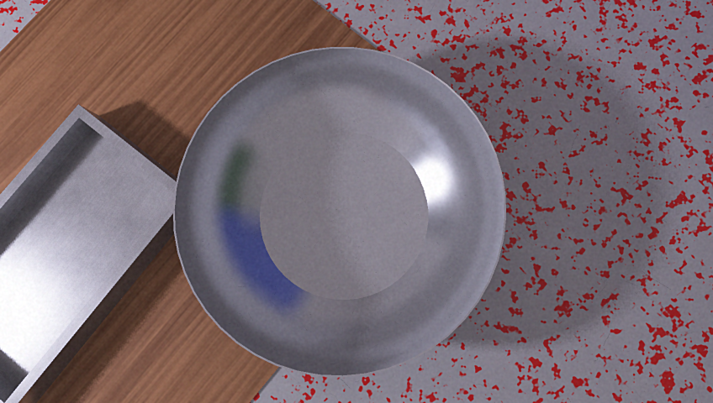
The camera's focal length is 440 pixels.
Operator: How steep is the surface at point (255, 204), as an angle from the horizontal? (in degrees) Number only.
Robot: 37
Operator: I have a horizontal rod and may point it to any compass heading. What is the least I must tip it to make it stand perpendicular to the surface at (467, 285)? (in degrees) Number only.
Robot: 26
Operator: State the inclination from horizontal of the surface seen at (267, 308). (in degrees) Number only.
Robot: 48
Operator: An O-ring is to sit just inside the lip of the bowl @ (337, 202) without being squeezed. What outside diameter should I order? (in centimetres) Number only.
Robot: 20
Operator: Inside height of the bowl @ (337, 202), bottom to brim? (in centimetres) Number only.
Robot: 5
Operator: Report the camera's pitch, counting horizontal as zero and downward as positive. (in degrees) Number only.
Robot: 81
